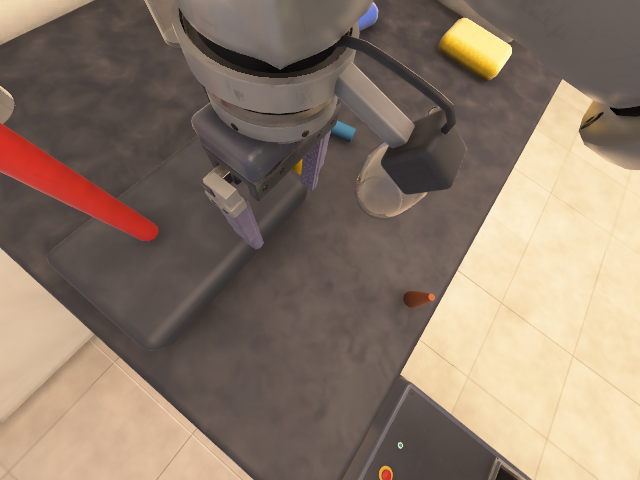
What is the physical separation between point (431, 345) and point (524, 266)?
0.769m

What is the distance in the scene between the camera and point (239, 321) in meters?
0.289

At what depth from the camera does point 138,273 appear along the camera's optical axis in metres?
0.244

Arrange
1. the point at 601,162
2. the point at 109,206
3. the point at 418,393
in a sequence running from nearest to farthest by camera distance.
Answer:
1. the point at 109,206
2. the point at 418,393
3. the point at 601,162

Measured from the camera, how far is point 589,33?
2.8 cm

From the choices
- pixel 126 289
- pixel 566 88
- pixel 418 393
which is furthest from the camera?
pixel 566 88

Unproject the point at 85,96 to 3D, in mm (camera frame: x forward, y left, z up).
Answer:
(353, 352, 215)

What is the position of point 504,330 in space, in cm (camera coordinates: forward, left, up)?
(125.4, -98.4, -48.3)

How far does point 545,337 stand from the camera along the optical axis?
1271 millimetres

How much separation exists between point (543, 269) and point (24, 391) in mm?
2529

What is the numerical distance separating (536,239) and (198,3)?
6.387 feet

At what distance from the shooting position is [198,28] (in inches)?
2.87

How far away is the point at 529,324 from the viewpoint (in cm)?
128.1

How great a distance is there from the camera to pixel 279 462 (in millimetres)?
253

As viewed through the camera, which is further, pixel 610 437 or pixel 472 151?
pixel 610 437

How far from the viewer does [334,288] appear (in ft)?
1.032

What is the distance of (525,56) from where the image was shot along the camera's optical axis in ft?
1.685

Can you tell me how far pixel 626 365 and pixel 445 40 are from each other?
196.4 cm

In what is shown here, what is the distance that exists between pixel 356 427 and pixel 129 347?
10.82 inches

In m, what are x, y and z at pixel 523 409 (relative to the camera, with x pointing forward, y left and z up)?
(1.149, -0.994, -0.828)

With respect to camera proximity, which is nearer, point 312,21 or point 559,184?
point 312,21

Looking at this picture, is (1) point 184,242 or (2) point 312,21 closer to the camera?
(2) point 312,21

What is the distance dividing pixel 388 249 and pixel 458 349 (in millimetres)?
1179
